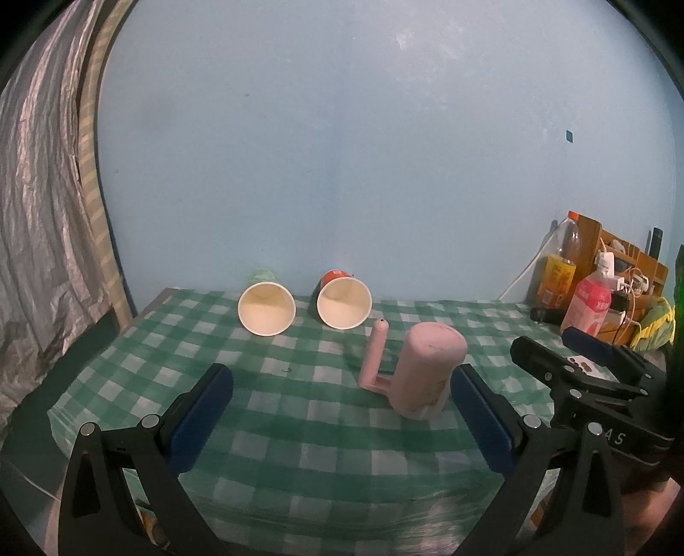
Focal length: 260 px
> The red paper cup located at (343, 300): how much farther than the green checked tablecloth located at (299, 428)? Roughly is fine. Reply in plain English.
23 cm farther.
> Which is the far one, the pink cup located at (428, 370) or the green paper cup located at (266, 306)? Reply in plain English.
Looks like the green paper cup.
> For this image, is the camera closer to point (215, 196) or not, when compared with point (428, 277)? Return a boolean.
true
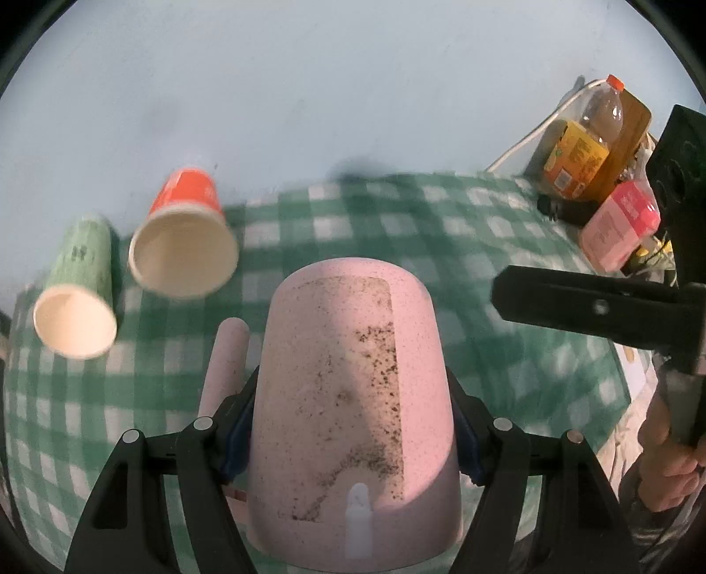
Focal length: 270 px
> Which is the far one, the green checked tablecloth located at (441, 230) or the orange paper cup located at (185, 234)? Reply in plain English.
Looks like the green checked tablecloth.
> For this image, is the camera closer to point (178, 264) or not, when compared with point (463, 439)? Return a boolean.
false
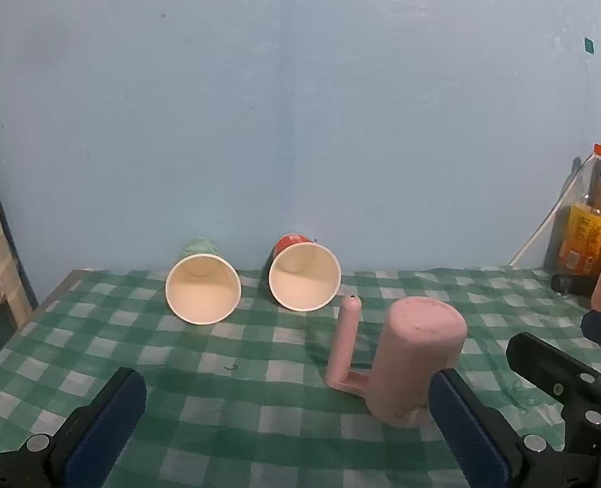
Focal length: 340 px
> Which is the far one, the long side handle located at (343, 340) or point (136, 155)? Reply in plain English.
Looks like point (136, 155).
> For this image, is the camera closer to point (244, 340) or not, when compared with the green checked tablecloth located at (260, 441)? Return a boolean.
false
